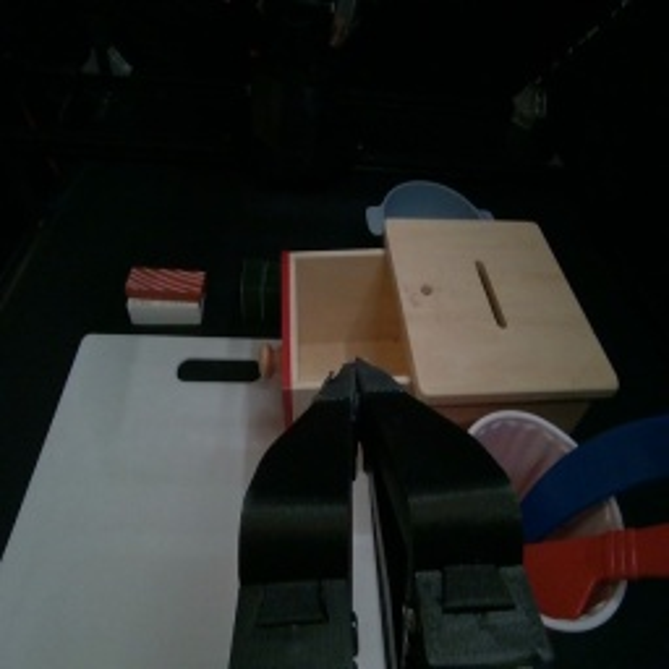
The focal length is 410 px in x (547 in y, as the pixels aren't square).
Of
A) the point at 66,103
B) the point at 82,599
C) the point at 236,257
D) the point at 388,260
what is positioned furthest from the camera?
the point at 66,103

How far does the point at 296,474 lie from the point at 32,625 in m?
0.30

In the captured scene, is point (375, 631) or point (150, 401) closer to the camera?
point (375, 631)

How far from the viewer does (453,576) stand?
0.07m

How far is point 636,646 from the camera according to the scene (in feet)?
0.96

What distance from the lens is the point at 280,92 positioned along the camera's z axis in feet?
1.75

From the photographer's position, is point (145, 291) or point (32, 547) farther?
point (145, 291)

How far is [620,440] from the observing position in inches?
8.72

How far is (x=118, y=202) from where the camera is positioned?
1.888 ft

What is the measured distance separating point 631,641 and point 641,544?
0.14 m

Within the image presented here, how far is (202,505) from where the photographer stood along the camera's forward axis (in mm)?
333

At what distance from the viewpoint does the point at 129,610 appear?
11.17 inches

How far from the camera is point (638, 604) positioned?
31.0cm

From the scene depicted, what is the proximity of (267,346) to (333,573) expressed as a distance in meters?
0.33

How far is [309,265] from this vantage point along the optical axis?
1.238 feet

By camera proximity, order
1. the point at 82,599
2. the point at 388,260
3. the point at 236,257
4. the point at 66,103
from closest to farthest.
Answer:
the point at 82,599 < the point at 388,260 < the point at 236,257 < the point at 66,103

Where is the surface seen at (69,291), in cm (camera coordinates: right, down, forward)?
(-30.3, -3.8, 46.5)

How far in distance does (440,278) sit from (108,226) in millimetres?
442

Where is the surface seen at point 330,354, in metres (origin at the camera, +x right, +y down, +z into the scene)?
(-0.004, 0.014, 0.428)

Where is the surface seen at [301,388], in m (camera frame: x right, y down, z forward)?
(-0.023, 0.027, 0.288)

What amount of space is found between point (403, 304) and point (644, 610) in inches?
9.90

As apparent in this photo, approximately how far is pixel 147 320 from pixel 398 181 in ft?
1.29

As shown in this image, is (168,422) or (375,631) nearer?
(375,631)
